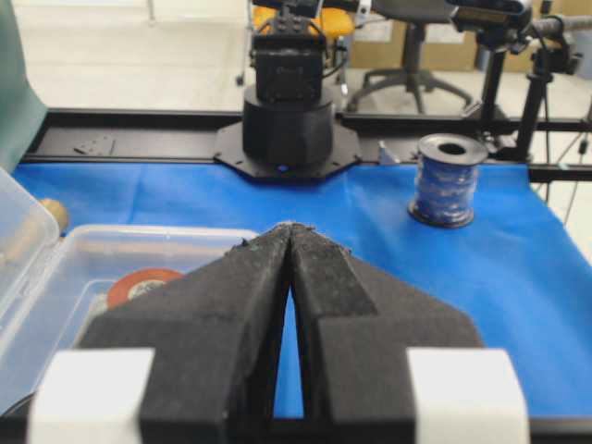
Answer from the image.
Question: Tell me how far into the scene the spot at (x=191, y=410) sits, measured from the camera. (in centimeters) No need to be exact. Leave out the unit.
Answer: 7

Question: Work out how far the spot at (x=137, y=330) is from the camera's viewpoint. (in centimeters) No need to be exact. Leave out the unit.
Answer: 9

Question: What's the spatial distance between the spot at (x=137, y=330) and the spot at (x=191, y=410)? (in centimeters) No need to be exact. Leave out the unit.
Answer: 2

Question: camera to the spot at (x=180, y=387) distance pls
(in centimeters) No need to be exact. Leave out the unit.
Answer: 8

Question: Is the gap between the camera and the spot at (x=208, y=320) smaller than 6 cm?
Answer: No

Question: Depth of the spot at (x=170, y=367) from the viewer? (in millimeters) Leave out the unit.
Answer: 83

